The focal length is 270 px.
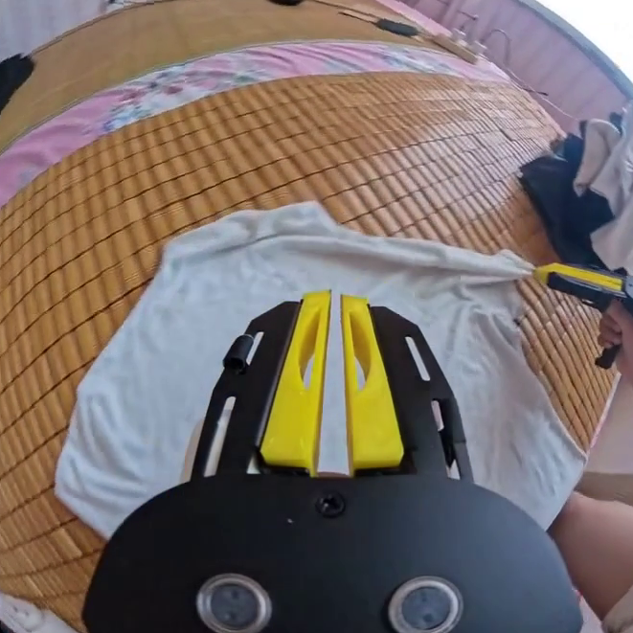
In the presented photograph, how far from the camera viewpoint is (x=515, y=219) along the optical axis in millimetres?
368

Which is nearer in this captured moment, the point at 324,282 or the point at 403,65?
the point at 324,282

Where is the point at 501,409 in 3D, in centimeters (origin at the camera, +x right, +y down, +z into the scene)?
(22.0, 11.8, 26.9)

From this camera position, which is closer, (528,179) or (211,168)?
(211,168)

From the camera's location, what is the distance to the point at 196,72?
344 millimetres

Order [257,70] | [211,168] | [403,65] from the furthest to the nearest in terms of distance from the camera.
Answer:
1. [403,65]
2. [257,70]
3. [211,168]

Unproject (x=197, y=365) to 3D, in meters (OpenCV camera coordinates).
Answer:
(-0.107, 0.045, 0.231)

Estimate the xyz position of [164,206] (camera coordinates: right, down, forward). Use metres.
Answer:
(-0.178, -0.122, 0.268)

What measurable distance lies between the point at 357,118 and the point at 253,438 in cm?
46.5

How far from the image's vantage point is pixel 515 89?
1.983ft

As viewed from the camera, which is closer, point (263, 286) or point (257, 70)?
point (263, 286)

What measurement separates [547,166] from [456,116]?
0.224 m

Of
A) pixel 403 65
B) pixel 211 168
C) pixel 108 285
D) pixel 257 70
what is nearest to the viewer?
pixel 108 285

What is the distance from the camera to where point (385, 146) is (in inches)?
13.74

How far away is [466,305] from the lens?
29.8cm

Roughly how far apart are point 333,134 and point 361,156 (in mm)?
57

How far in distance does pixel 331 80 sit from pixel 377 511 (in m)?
0.583

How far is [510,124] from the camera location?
482mm

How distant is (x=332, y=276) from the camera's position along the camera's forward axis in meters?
0.277

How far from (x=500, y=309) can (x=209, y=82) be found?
1.936 feet

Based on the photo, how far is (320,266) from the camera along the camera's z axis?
0.277 metres

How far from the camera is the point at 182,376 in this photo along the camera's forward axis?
226mm

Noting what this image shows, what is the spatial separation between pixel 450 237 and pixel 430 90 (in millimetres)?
430
